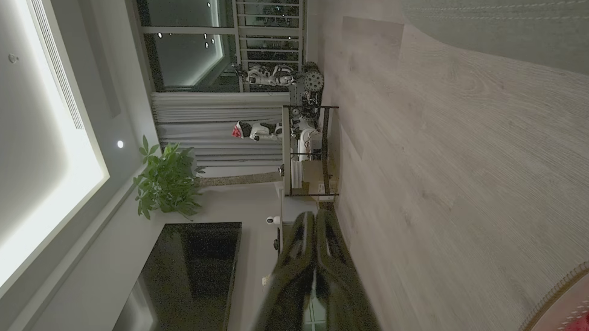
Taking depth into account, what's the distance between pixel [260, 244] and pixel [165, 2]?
Estimated: 3.12 m.
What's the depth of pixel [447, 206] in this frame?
Estimated at 0.88 m.
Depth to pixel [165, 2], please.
That's 3.73 m.
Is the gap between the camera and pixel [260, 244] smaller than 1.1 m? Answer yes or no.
no
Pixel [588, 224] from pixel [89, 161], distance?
Looks like 4.13 m.
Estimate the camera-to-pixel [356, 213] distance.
Roughly 2.01 m from the viewpoint.
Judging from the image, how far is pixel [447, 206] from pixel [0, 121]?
It's about 3.34 m.
